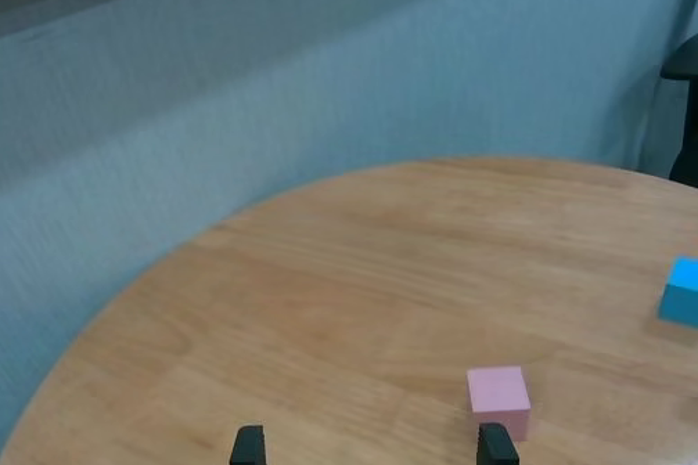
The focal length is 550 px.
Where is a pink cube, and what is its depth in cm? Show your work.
Pixel: (499, 393)
Edge pixels: (473, 406), (530, 402)
Size in the image = √((530 - 473)² + (406 - 402)²) = 57 px
Physical size ≈ 3.0 cm
Distance from the camera = focal length · physical size / size in the image = 550 · 3.0 / 57 = 28.9 cm
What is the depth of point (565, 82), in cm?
92.7
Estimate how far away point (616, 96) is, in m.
1.10
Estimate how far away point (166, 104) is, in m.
0.46
